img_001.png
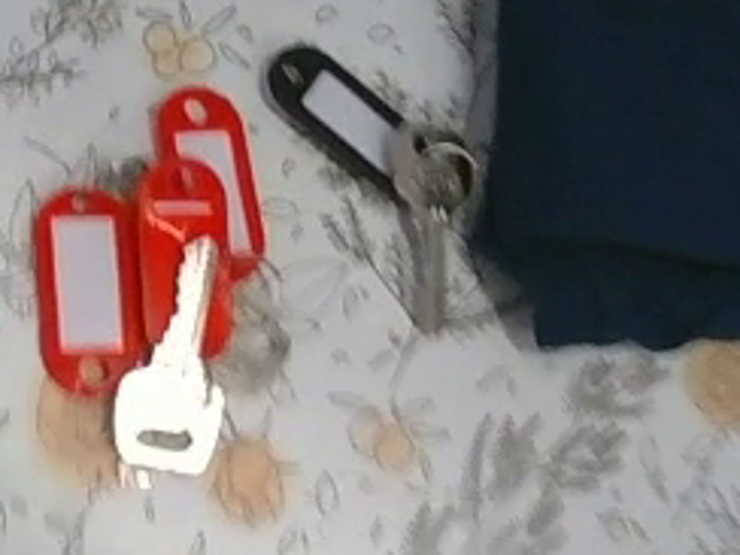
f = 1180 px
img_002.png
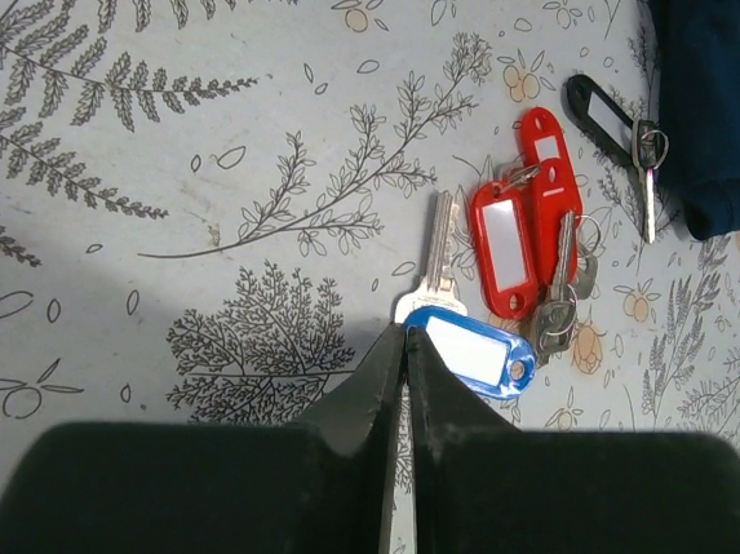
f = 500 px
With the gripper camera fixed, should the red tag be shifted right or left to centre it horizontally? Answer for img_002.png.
left

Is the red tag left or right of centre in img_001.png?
left

